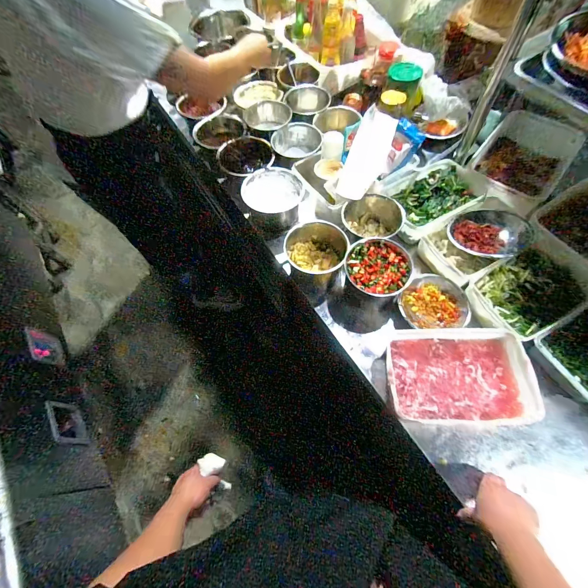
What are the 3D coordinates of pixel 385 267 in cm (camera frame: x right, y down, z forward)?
(22.3, -6.5, 74.4)

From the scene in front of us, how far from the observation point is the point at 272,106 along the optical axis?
1.040 metres

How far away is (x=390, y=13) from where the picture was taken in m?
1.354

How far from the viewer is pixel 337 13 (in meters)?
1.034

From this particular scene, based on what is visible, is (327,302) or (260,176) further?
(260,176)

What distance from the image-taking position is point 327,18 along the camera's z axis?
103.8 cm

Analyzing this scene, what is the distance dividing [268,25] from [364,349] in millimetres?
1344

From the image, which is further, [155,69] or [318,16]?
[318,16]

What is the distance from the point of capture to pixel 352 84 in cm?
114.3

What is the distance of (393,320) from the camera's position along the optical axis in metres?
0.767

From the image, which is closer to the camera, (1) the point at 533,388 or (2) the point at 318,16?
(1) the point at 533,388

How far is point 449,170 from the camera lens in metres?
0.901

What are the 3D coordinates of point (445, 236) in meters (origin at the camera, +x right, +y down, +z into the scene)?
(0.407, -0.153, 0.814)

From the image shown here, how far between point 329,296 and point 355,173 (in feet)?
1.122

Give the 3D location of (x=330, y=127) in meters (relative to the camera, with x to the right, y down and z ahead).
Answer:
(0.122, -0.563, 1.024)

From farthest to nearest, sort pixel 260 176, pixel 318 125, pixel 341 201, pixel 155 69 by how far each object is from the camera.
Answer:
pixel 318 125
pixel 260 176
pixel 341 201
pixel 155 69

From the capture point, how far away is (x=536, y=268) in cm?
72.5

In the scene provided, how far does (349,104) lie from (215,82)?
0.475 m

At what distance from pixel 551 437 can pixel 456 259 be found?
44.1 centimetres

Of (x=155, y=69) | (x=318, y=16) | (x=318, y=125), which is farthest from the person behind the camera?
(x=318, y=16)

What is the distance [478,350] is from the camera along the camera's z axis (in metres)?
0.684

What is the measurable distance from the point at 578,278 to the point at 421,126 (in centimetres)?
60.9

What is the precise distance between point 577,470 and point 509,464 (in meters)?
0.149
